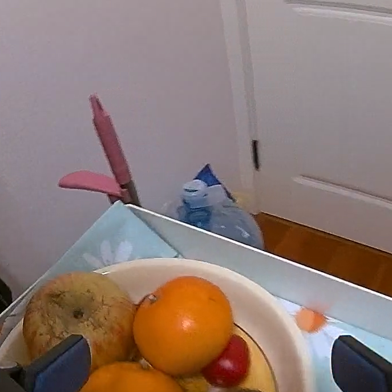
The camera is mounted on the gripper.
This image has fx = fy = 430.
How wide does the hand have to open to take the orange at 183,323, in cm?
Approx. 5.7 centimetres.
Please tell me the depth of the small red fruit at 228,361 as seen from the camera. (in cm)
Approx. 24.0 centimetres.
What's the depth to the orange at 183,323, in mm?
Approx. 218 millimetres.
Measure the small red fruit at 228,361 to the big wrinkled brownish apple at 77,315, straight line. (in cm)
Approx. 9.1 centimetres.
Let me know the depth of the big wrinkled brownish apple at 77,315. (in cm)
Approx. 23.3 centimetres.
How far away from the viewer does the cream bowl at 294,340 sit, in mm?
Approx. 238 millimetres.
